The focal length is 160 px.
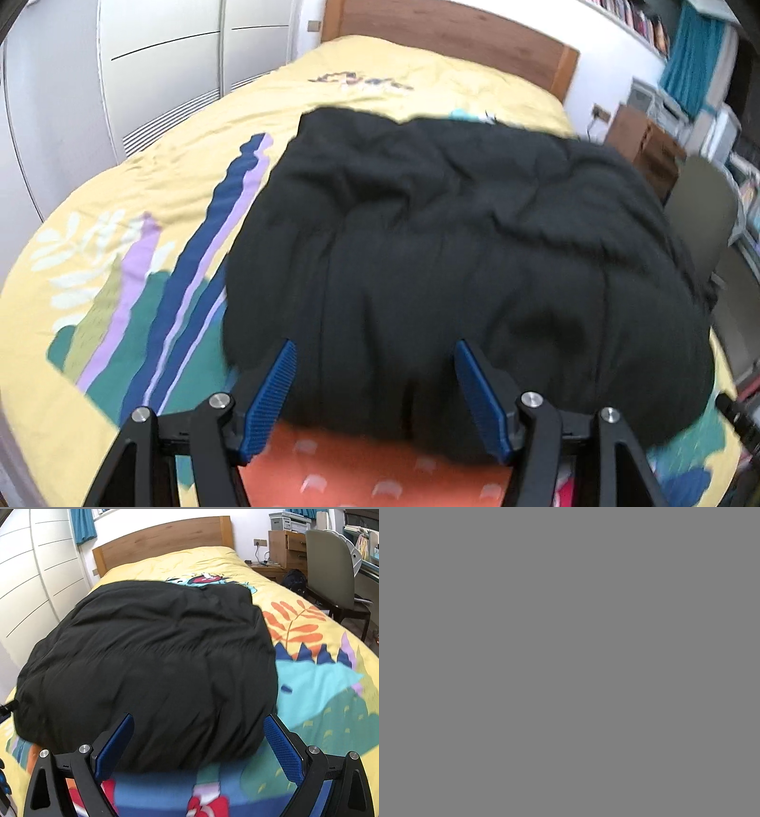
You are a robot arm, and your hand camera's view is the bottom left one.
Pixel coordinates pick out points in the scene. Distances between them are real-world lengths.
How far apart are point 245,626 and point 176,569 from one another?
3.757ft

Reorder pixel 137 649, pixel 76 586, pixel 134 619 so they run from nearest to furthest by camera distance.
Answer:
1. pixel 137 649
2. pixel 134 619
3. pixel 76 586

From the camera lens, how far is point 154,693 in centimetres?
15.7

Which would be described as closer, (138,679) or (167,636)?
(138,679)

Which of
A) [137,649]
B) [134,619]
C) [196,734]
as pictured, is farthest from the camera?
[134,619]

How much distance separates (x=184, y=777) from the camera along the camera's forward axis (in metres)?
0.188

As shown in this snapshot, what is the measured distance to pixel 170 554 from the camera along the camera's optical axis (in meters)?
1.302

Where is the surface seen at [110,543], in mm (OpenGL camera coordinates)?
(-884, 1304, -1290)

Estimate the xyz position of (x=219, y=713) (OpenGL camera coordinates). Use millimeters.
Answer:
(29, -49, -155)

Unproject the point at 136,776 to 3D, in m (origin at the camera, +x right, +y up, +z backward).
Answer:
(-0.084, -0.169, -0.196)

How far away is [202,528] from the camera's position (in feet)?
4.120

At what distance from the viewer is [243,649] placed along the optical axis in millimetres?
188

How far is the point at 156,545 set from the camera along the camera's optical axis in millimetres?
1361

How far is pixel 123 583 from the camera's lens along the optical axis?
26.2 cm

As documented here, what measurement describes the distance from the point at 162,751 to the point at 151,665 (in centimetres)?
8.9

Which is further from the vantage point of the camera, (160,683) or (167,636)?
(167,636)

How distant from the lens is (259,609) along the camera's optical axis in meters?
0.249

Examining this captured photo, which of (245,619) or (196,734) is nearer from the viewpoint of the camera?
(196,734)

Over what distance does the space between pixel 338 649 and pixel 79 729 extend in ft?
1.710

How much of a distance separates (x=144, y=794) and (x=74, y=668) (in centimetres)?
19.9

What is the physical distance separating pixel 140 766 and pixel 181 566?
1.312 m

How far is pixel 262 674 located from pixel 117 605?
0.734ft

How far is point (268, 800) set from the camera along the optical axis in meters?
0.137
